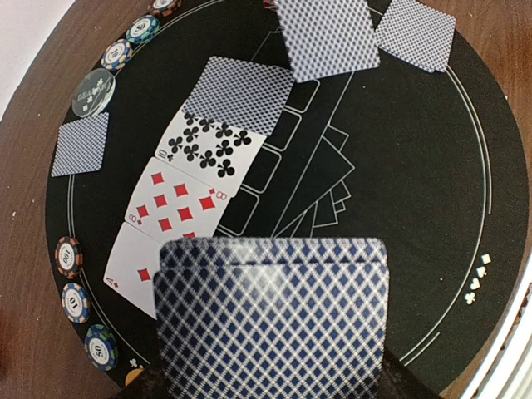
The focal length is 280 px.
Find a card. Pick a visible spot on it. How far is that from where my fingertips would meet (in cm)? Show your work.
Where the fingertips would meet: at (276, 352), depth ≈ 9.3 cm
Card: at (172, 207), depth ≈ 21.5 cm
Ahead = object depth − fingertip depth = 21.5 − 9.3 = 12.2 cm
Right of the fingertips ≈ -8.2 cm
Down from the fingertips ≈ -5.3 cm
Total distance = √(ahead² + right² + down²) = √(12.2² + (-8.2)² + (-5.3)²) = 15.6 cm
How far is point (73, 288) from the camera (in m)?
0.215
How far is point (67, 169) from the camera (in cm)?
24.3
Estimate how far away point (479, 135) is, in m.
0.183
